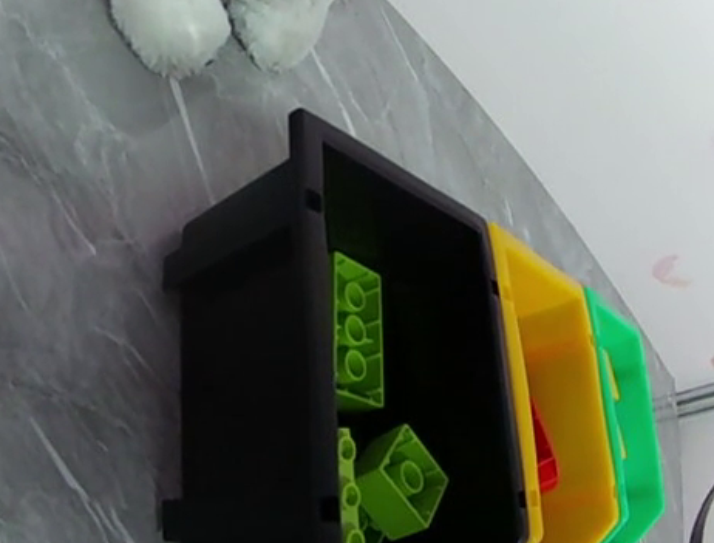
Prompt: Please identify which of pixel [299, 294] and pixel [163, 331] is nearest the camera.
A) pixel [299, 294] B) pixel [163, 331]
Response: A

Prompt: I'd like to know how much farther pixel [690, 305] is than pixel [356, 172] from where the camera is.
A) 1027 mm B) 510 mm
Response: B

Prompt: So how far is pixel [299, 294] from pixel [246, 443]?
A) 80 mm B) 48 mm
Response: B

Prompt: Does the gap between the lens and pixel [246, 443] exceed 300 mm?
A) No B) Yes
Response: A

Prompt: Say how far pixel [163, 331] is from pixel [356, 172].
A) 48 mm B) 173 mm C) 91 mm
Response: C

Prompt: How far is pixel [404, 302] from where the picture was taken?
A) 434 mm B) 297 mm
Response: B

